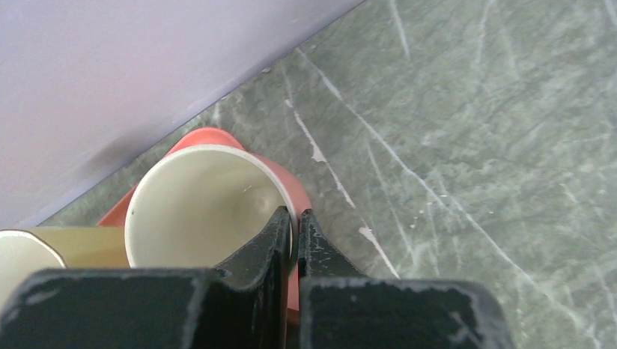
I need to know: is the spot at [61, 64] nearer the camera than the spot at [487, 99] is?
=> yes
What's the range from the camera to the spot at [417, 19]?
=> 26.3 cm
Compute the depth of the spot at [591, 270] in camera coordinates.
=> 22.6 cm
Find the distance between the spot at [579, 225] and the camera.
=> 22.9 cm
Say the depth of the spot at [94, 79].
=> 20.6 cm
What's the depth to the spot at [68, 192]?
=> 30.2 cm
